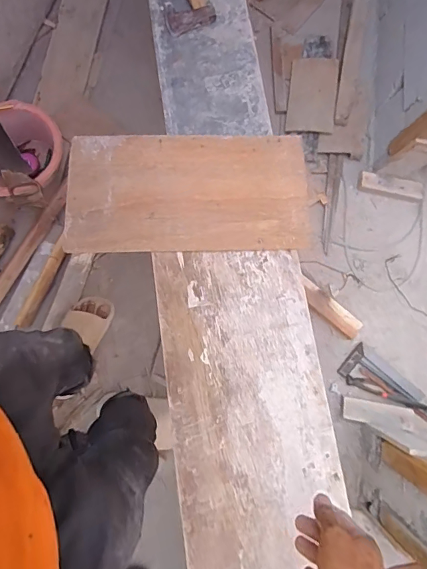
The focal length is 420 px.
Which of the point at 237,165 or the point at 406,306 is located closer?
the point at 237,165

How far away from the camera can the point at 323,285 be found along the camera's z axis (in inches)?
53.51

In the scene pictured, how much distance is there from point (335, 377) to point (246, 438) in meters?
0.695

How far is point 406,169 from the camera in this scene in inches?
50.77

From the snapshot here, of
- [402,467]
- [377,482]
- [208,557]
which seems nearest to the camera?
[208,557]

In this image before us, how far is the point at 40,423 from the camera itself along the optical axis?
0.547 m

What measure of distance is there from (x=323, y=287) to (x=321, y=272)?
0.048m

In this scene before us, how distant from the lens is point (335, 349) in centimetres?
136.5

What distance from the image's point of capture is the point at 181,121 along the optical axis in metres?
0.749

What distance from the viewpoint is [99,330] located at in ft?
4.188

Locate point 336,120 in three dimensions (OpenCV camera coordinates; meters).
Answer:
(0.408, -0.548, 1.345)

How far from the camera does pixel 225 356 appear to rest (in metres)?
0.731

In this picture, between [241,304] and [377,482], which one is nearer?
[241,304]

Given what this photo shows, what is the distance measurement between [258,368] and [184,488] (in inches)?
8.16

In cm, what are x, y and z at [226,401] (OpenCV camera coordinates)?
(1.7, 17.4, 72.9)

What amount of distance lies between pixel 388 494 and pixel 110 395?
761 mm

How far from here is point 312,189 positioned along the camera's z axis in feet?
4.470

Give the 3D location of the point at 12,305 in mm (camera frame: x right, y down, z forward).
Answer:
(-614, 54, 1295)

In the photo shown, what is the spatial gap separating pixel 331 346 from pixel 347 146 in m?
0.636

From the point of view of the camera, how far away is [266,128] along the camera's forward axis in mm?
759

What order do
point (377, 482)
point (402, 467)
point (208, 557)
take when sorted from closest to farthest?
point (208, 557), point (402, 467), point (377, 482)

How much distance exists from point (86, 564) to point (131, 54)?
1.445m

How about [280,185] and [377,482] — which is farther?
[377,482]
